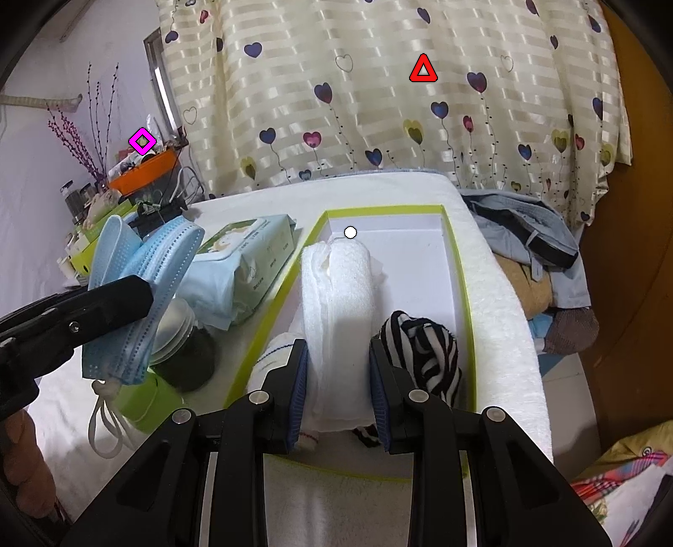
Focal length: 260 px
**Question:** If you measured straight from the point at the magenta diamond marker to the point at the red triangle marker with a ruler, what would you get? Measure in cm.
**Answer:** 97.7 centimetres.

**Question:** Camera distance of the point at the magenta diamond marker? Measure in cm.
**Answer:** 67.3 centimetres.

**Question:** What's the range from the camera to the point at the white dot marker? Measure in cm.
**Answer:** 33.4 centimetres.

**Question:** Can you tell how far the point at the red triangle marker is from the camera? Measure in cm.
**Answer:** 44.2 centimetres.

